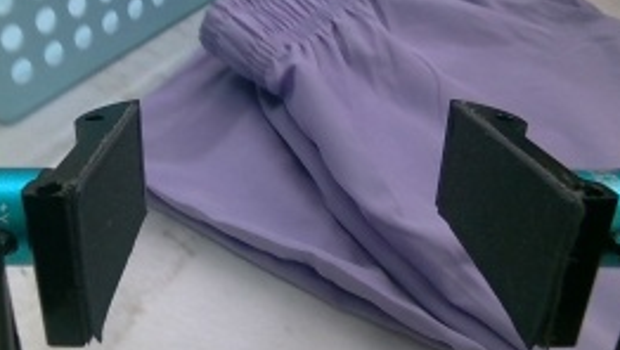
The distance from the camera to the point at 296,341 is 15.4 centimeters.
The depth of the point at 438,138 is 20.6 centimeters.
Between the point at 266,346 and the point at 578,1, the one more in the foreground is the point at 266,346.
